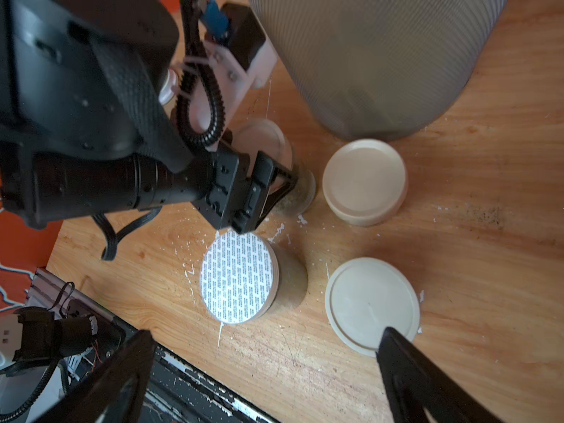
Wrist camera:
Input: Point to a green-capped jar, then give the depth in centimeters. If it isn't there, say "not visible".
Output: not visible
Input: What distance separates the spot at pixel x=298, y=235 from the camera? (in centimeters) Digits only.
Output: 34.6
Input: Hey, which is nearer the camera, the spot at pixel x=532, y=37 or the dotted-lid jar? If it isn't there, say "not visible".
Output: dotted-lid jar
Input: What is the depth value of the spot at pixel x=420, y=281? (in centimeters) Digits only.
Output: 27.9
